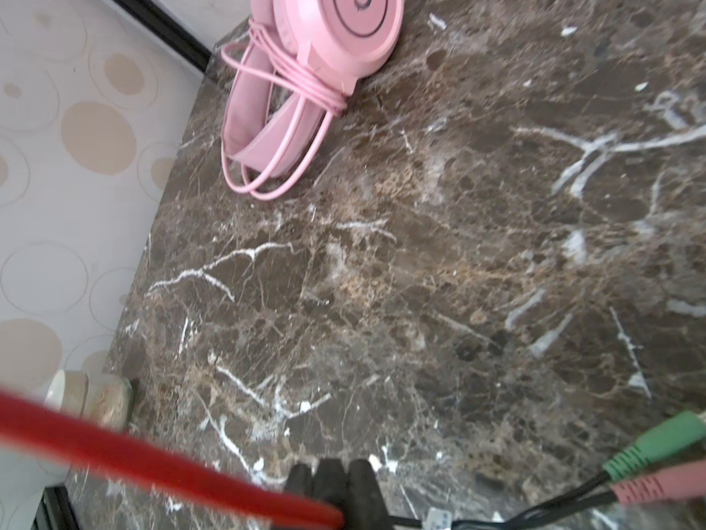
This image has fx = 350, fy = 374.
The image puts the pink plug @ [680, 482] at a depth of 12.3 centimetres.
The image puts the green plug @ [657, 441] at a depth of 13.1 centimetres.
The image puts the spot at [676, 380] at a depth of 13.7 centimetres.
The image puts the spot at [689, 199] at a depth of 15.3 centimetres.
